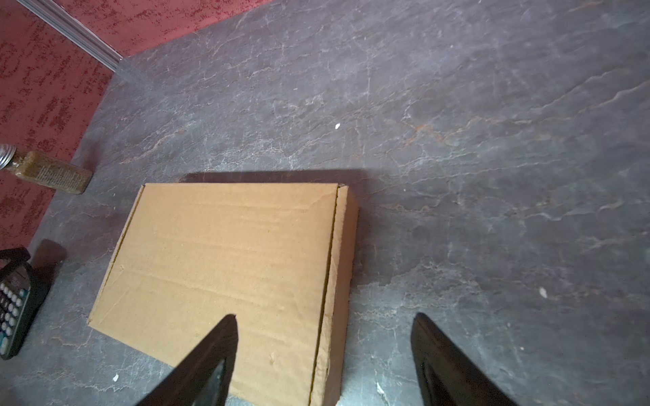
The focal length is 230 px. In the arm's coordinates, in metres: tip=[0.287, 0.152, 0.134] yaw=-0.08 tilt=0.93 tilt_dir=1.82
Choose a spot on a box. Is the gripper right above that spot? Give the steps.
Box: pixel (247, 250)
Where the gripper would land: (376, 310)
Gap right in the image: about -0.100 m
Gap up in the image: about 0.049 m
Image right, in the arm's axes = (cos(yaw), sin(yaw)) = (cos(-0.08), sin(-0.08)) = (0.997, -0.080)
Image up, in the arm's axes = (-sin(yaw), cos(yaw)) = (0.080, 0.997)
Move = gap right * image right + gap up * image up = -0.100 * (0.997, -0.080) + 0.049 * (0.080, 0.997) = (-0.096, 0.057) m
Goal = tip + move = (0.287, 0.152) + (-0.096, 0.057) = (0.191, 0.209) m
Distance to move = sqrt((-0.096)^2 + 0.057^2) = 0.112 m
Lined up (within 0.02 m)? 0.112 >= 0.02, so no
